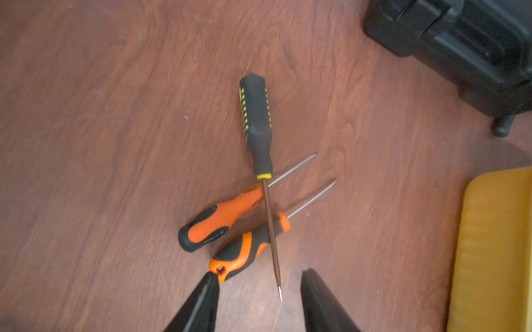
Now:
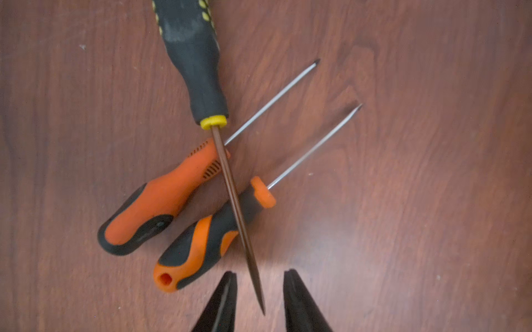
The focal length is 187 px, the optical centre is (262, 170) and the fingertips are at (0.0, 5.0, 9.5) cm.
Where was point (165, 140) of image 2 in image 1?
[224, 180]
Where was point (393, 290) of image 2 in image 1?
[353, 297]
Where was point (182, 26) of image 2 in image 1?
[261, 129]
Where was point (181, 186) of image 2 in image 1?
[239, 210]
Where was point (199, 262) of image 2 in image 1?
[244, 260]
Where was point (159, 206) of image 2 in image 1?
[225, 220]
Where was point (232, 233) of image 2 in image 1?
[264, 244]
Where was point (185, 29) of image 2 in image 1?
[262, 130]
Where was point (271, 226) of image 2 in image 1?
[282, 245]
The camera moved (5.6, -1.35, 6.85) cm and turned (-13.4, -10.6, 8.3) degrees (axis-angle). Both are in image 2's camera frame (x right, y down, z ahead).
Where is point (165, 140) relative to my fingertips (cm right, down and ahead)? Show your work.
Match in image 1: (224, 180)
Lens distortion: small
Corrected for the turn = (224, 180) rotated by (13.4, 10.6, -8.3) degrees = (258, 139)
Disparity in x = 258 - 165 = 93 px
Pixels from centre = 258 - 262 = -4 px
Depth = (focal length * move right - pixels from centre * move ahead) / disparity = (187 * 5.6 - (-4) * 6.85) / 93 = (1047.2 - (-27.4)) / 93 = 1074.6 / 93 = 11.6 cm
Right of the camera: about -6.0 cm
Down from the camera: about -1.7 cm
Offset = (right, down, depth) - fingertips = (-6.0, -1.7, 11.6) - (0.0, 5.0, 9.5) = (-6.0, -6.7, 2.1) cm
Is that point where the fingertips would close? no
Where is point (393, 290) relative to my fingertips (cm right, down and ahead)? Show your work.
Match in image 1: (353, 297)
Lens distortion: small
Corrected for the turn = (353, 297) rotated by (13.4, 10.6, -8.3) degrees = (401, 235)
Disparity in y = 235 - 290 = -55 px
Pixels from centre = 235 - 170 = 65 px
Depth = (focal length * move down - pixels from centre * move ahead) / disparity = (187 * (-1.35) - 65 * 6.85) / (-55) = (-252.45 - 445.25) / (-55) = -697.7 / (-55) = 12.7 cm
Right of the camera: about 9.0 cm
Down from the camera: about 7.7 cm
Offset = (right, down, depth) - fingertips = (9.0, 7.7, 12.7) - (0.0, 5.0, 9.5) = (9.0, 2.7, 3.2) cm
Is that point where the fingertips would close? no
